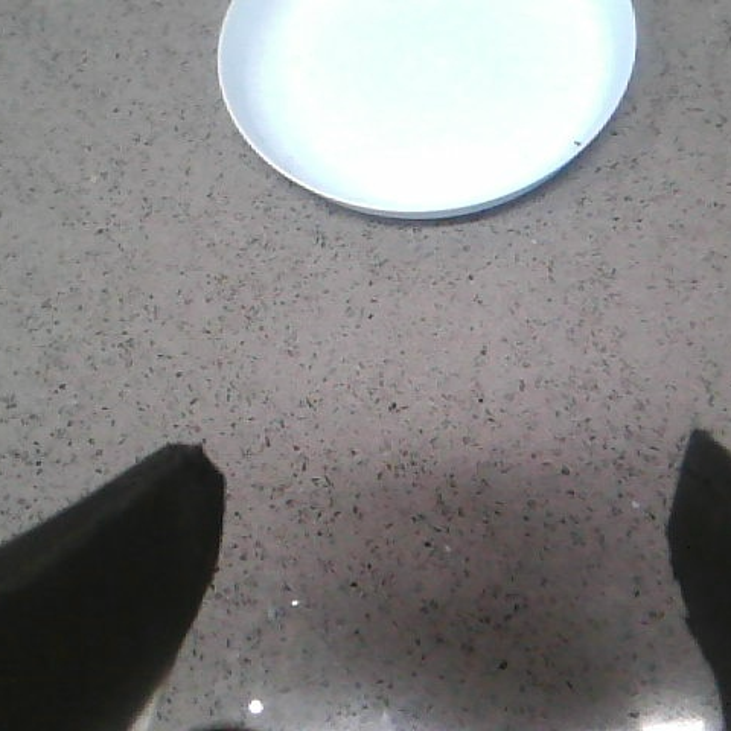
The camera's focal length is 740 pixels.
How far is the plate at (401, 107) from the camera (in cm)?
31.5
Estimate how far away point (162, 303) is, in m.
0.308
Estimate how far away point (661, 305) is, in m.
0.294
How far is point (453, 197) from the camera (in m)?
0.318
